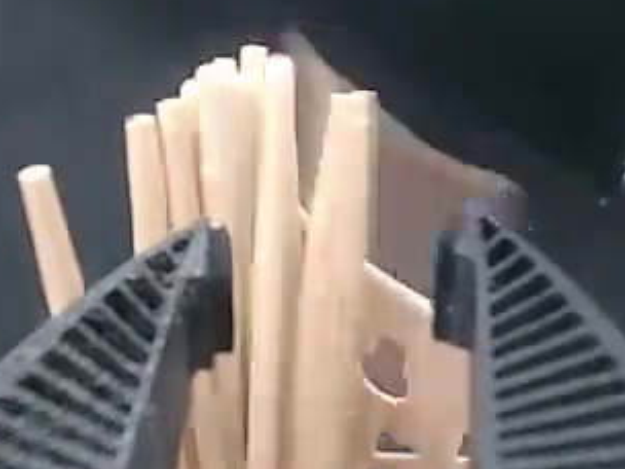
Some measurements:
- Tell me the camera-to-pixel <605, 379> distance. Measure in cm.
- 9.9 centimetres
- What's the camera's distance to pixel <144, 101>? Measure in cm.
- 41.0 centimetres
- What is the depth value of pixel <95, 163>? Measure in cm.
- 38.2 centimetres
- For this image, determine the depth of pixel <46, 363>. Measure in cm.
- 10.2 centimetres
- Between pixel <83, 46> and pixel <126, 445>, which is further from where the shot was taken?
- pixel <83, 46>
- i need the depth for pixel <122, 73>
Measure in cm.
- 42.0 centimetres
